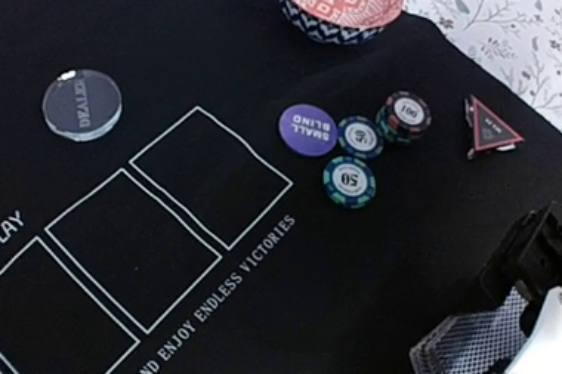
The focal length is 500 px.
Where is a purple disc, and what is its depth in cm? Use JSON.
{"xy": [306, 129], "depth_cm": 38.7}
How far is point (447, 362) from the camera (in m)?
0.31
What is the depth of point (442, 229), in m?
0.37
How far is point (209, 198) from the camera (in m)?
0.34
